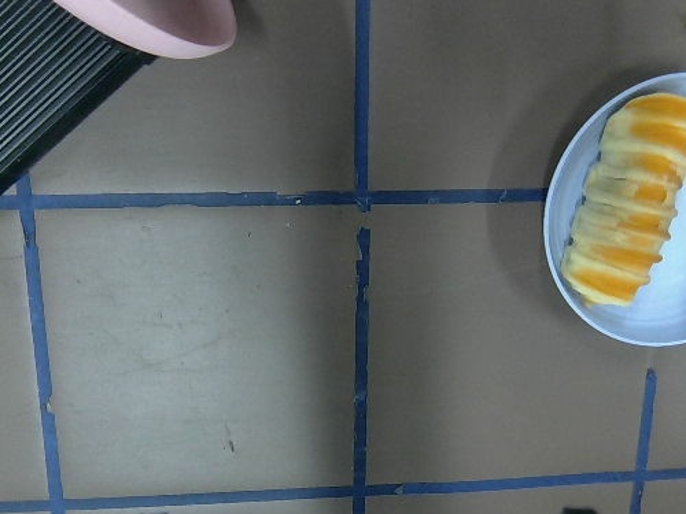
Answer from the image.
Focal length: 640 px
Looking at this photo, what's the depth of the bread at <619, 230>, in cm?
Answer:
44.4cm.
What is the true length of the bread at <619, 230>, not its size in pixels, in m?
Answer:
0.151m.
